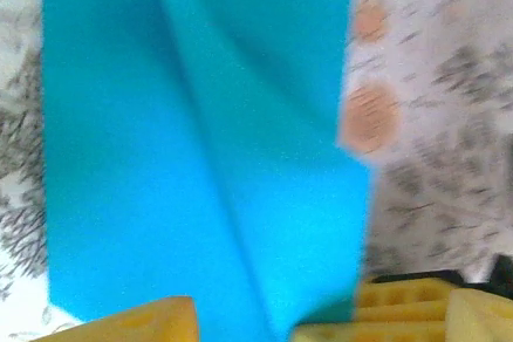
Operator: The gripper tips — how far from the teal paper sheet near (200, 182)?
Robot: 7 cm
